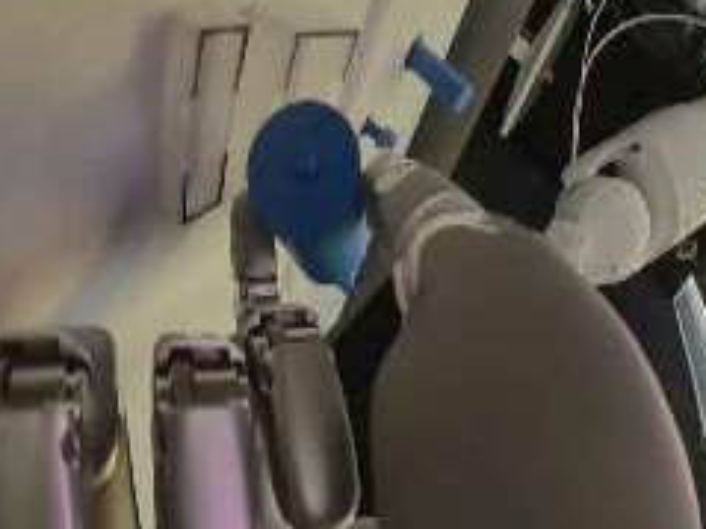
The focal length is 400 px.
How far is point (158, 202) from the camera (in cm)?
12.9
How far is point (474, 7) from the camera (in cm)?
31.6
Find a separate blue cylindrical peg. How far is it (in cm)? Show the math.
Location: (423, 60)
Edges: (410, 47), (469, 105)
Size in pixels = √((469 - 410)² + (105 - 47)²) = 83 px
Physical size ≈ 4.7 cm
Depth = focal length · physical size / size in pixels = 400 · 4.7 / 83 = 22.7 cm
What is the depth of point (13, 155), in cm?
7.3
